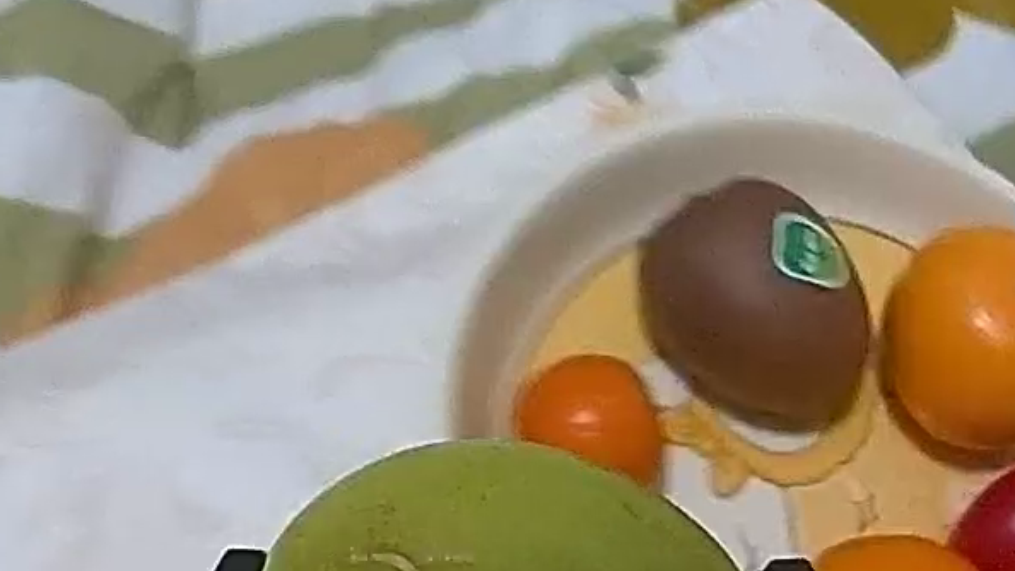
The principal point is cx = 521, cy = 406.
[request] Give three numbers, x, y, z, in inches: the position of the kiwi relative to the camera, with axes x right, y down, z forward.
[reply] (2.1, 0.1, 9.6)
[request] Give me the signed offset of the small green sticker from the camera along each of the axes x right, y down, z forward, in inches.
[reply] (2.7, -0.5, 9.7)
